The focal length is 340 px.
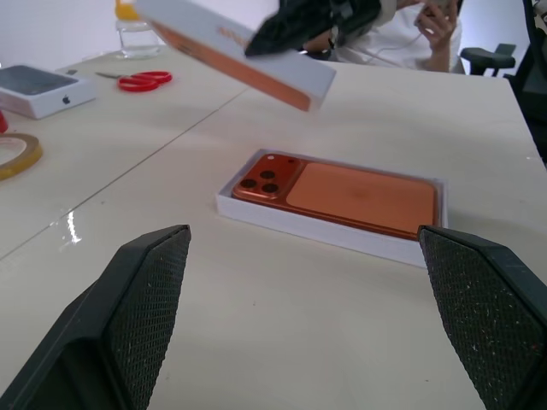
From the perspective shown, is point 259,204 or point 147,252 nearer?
point 147,252

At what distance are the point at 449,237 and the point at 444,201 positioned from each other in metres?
0.196

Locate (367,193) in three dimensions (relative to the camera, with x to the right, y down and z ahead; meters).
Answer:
(0.076, -0.011, 0.272)

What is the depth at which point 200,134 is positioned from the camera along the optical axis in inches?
15.80

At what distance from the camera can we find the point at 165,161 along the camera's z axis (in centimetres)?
35.5

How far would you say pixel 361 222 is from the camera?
9.58 inches

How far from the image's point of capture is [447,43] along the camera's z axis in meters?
0.901

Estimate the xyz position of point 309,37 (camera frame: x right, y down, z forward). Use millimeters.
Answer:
(28, -134, 264)

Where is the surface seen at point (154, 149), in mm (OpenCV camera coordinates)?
(-134, -65, 376)

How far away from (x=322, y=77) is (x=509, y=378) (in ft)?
0.853

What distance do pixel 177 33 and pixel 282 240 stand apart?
0.193m

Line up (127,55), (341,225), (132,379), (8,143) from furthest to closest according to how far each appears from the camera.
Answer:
(127,55) → (8,143) → (341,225) → (132,379)

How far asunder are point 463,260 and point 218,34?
26.2 centimetres

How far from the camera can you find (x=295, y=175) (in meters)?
0.293

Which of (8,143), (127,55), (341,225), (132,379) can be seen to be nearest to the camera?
(132,379)

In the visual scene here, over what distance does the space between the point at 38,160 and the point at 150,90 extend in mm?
226

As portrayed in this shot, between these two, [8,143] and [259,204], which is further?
[8,143]

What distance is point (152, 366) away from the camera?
0.237 ft

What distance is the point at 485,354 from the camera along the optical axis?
70 millimetres

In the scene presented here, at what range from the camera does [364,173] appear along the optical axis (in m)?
0.295

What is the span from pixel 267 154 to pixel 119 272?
262 millimetres

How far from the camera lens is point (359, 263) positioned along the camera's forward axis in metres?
0.243

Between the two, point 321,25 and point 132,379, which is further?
point 321,25
